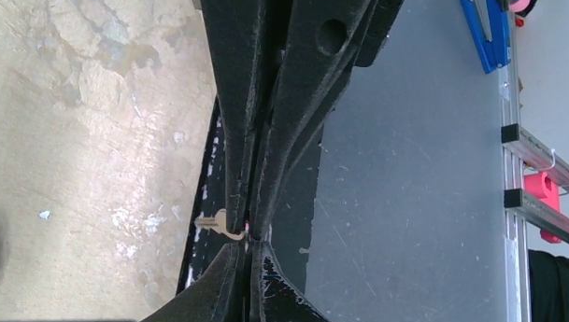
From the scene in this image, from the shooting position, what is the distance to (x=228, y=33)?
0.108 metres

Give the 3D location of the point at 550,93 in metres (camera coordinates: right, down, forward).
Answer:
(1.566, -0.393, 2.425)

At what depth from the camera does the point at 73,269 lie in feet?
0.795

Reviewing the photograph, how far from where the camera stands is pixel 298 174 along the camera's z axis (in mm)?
370

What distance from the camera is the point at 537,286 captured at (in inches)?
32.50

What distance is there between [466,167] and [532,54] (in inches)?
98.34

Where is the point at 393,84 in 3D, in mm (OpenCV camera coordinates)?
(134, -94, 505)

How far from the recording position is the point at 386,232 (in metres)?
0.436

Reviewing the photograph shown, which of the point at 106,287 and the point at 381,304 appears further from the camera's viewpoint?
the point at 381,304

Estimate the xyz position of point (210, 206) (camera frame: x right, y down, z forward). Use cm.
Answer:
(-5.8, 3.6, 31.1)

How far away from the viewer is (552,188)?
0.789m

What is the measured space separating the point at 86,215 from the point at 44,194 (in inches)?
1.09

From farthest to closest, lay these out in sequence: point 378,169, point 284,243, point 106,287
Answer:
point 378,169 > point 284,243 > point 106,287

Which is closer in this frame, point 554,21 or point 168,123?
point 168,123

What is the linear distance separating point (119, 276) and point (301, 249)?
157mm

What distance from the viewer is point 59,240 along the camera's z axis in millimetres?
241

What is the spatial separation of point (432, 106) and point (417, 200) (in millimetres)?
143

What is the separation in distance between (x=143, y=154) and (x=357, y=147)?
231 millimetres

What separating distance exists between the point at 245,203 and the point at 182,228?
173 mm

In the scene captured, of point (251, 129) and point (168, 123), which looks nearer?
point (251, 129)

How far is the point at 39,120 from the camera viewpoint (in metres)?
0.248

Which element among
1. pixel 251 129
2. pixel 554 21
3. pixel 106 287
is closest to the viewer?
pixel 251 129

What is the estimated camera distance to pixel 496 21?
0.672 metres
